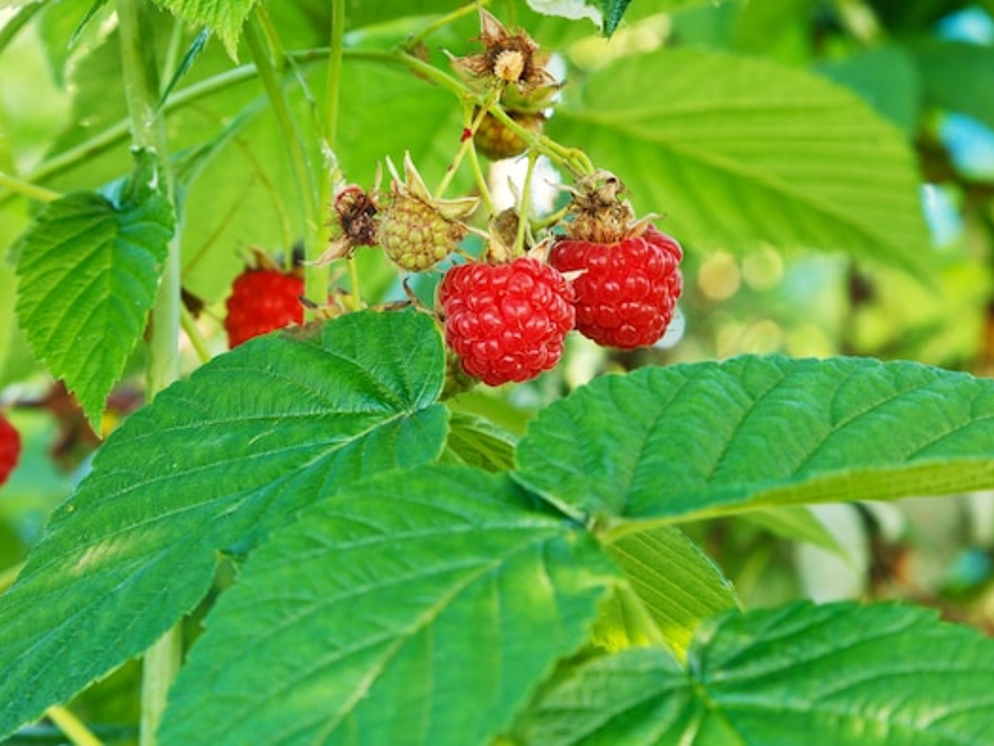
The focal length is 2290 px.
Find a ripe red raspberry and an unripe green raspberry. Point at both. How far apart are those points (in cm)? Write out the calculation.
Ripe red raspberry: at (506, 319), depth ≈ 33.4 cm
Unripe green raspberry: at (417, 233), depth ≈ 34.5 cm
Offset in the image plane ≈ 1.8 cm
Depth offset = 34.5 − 33.4 = 1.1 cm
Straight-line distance = √(offset in the image plane² + depth offset²) = √(1.8² + 1.1²) = 2.1 cm
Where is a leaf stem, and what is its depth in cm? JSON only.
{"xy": [290, 142], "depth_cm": 35.4}
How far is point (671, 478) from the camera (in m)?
0.29
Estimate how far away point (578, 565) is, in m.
0.28
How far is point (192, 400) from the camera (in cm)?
33.0
